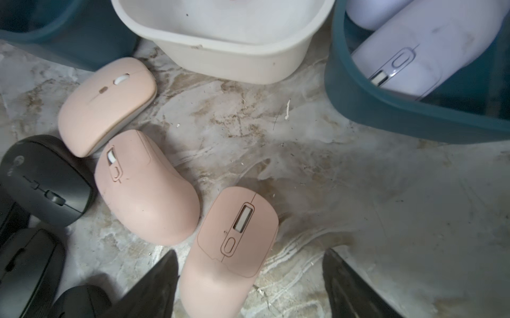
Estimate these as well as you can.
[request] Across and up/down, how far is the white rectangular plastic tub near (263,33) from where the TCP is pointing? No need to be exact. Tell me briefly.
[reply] Adjust 10 mm to the right and 112 mm up.
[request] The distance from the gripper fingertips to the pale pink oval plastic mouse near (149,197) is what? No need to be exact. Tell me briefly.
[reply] About 97 mm.
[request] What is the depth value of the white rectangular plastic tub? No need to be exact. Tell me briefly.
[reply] It's about 179 mm away.
